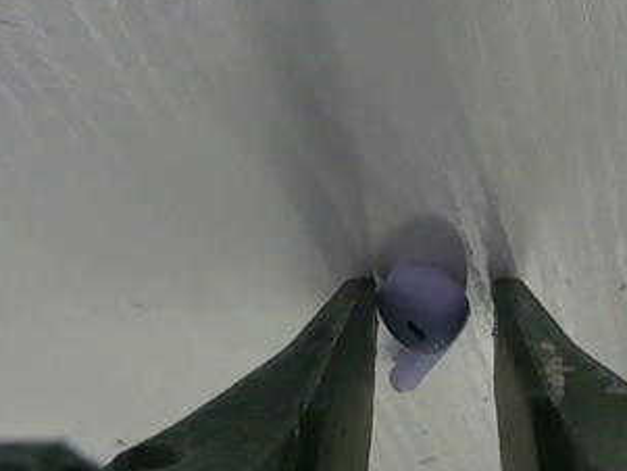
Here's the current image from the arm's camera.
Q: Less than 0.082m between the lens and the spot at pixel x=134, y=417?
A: Nope
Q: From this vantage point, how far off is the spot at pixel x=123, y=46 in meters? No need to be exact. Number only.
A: 0.12
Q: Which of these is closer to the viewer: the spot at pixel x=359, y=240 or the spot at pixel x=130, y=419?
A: spot at pixel x=359, y=240
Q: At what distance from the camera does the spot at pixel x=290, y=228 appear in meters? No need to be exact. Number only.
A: 0.14
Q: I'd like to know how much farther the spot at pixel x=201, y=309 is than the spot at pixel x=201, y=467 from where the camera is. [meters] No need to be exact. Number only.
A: 0.09
